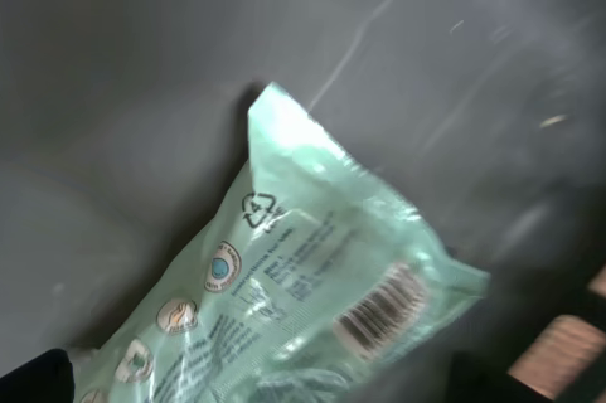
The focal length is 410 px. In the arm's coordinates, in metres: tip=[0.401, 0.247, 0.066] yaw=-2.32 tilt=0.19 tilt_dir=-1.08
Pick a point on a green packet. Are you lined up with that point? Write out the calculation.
Green packet: pixel (315, 282)
Spot straight below the gripper: (245, 327)
Error right in the picture ≈ 0.020 m
Error up in the picture ≈ 0.013 m
Picture right, in the arm's axes = (cos(yaw), sin(yaw)) = (cos(-2.32), sin(-2.32)) = (-0.681, -0.732)
Picture up, in the arm's axes = (-sin(yaw), cos(yaw)) = (0.732, -0.681)
Move = error right × picture right + error up × picture up = 0.020 × (-0.681, -0.732) + 0.013 × (0.732, -0.681) = (-0.004, -0.023) m
Goal = tip + move = (0.401, 0.247) + (-0.004, -0.023) = (0.397, 0.224) m
Distance to move = √((-0.004)² + (-0.023)²) = 0.023 m
Lined up (within 0.02 m)? 0.023 ≥ 0.02, so no
